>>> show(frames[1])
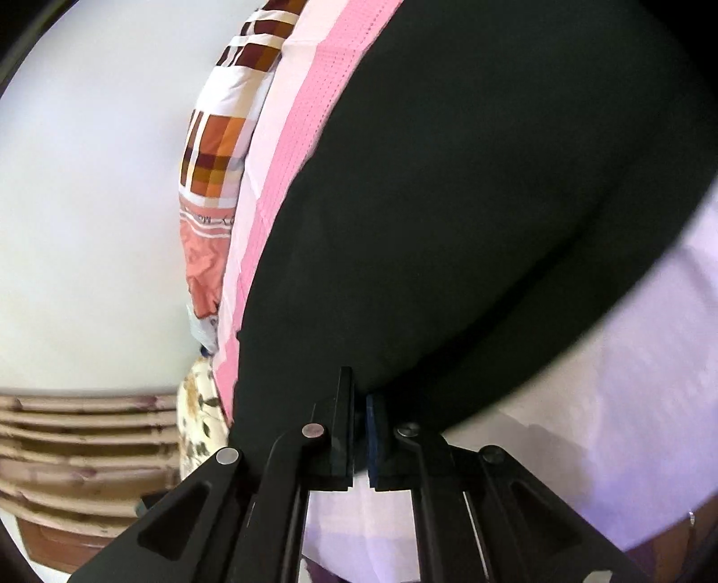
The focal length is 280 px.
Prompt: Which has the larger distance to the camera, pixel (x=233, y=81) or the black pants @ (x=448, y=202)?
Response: Pixel (x=233, y=81)

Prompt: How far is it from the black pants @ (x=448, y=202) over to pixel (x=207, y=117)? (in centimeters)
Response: About 52.2 cm

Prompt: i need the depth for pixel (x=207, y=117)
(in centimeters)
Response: About 37.5 cm

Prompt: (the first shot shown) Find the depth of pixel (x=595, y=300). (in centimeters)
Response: About 6.3 cm

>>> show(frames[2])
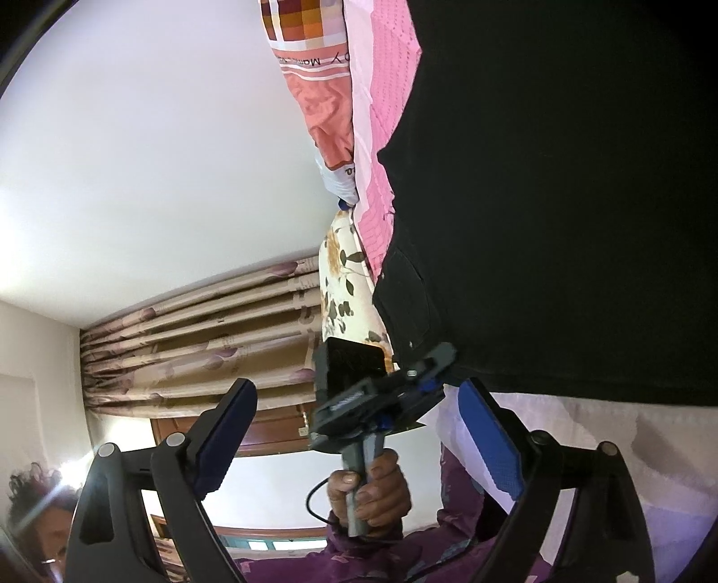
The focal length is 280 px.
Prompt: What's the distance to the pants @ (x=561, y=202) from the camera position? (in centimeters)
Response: About 7.8 cm

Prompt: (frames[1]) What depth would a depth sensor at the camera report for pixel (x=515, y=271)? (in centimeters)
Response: About 8.4 cm

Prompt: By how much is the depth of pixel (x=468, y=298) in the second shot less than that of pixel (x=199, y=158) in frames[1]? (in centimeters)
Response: 22.5 cm

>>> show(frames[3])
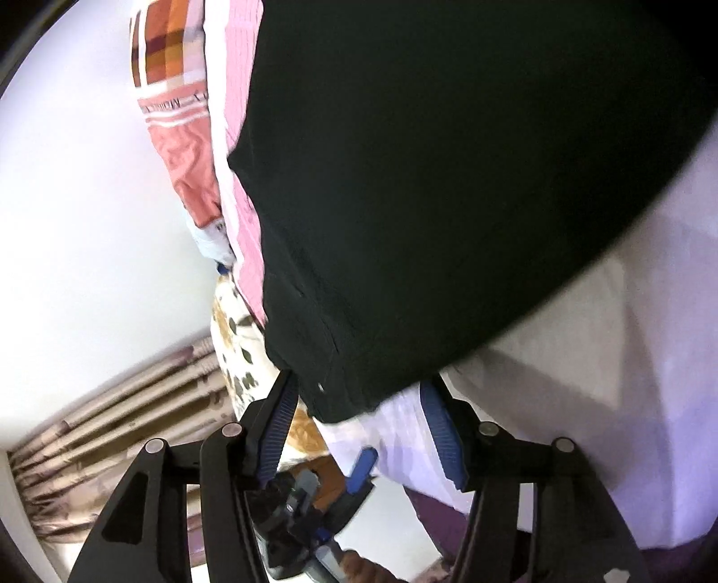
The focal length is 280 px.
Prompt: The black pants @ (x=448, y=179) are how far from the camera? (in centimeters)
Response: About 7.6 cm

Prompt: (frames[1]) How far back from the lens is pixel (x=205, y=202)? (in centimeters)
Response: About 47.4 cm

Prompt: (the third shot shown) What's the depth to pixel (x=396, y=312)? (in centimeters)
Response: About 13.2 cm

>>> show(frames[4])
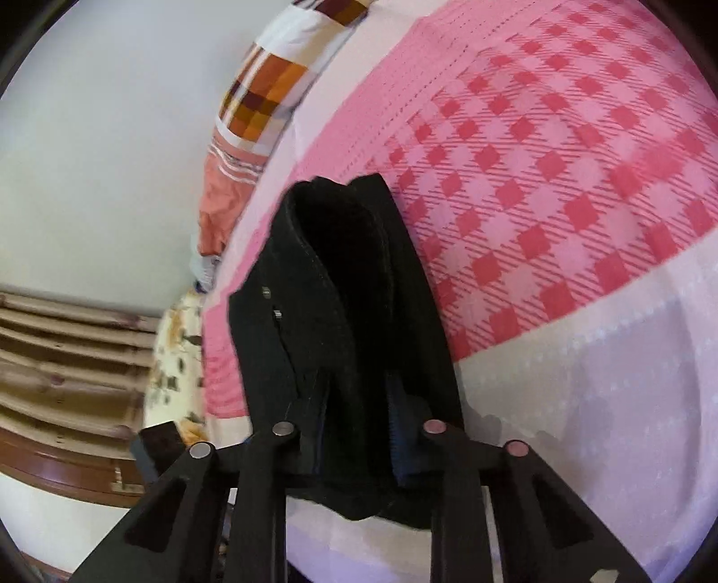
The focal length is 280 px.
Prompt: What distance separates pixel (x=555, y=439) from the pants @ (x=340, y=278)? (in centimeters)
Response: About 11.6 cm

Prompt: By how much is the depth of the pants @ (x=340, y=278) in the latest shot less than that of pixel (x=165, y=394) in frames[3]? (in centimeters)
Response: 84.7 cm

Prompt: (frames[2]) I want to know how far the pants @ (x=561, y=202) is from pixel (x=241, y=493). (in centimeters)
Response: About 181.9 cm

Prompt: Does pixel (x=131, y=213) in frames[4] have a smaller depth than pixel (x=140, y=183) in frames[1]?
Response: Nope

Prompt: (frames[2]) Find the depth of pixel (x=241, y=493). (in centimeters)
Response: About 125.3 cm

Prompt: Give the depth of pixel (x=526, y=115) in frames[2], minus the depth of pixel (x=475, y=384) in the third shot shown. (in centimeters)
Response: -3.7 cm

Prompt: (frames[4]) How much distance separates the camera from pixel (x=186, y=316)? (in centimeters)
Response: About 78.4 cm

